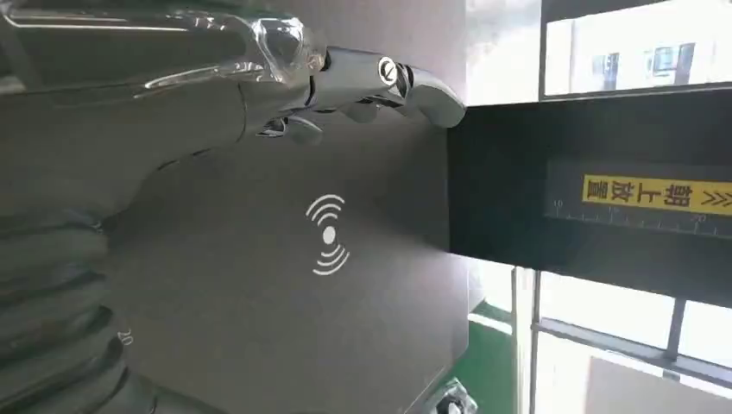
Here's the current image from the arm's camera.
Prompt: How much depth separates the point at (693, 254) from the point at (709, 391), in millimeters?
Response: 1751 mm.

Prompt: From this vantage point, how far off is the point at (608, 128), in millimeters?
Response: 265 mm.

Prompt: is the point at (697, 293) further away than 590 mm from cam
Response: No.

